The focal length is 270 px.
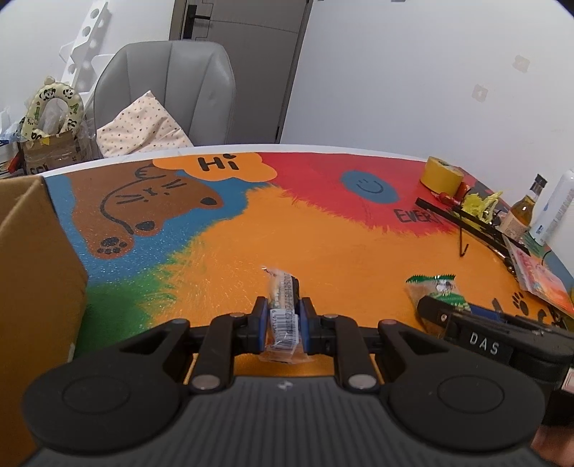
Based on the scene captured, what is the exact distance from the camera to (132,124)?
67.3 centimetres

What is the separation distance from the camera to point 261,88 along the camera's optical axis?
1648mm

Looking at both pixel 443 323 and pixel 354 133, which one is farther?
pixel 354 133

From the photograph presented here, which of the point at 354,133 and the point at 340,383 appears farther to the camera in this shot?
the point at 354,133

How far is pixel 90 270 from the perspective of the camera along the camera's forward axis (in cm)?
17.8

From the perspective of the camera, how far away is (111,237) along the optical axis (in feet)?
0.690

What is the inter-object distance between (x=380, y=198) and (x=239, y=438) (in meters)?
0.366

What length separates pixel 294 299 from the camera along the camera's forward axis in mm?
146

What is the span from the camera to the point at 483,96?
0.591m

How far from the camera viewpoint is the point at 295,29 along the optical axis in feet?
4.597

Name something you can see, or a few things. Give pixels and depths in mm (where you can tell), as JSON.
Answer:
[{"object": "tabletop", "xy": [323, 237], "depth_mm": 270}, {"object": "slim clear-wrapped snack bar", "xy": [282, 309]}]

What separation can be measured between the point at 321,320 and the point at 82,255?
209 mm

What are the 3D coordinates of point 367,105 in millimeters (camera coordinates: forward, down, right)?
(1098, -633, 388)

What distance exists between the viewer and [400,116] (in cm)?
94.4

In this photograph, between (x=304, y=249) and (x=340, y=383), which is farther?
(x=304, y=249)

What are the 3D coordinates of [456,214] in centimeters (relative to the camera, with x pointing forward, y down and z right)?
(39.3, -4.5, 29.8)

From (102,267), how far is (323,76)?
1573mm

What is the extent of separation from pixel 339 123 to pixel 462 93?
0.734 m
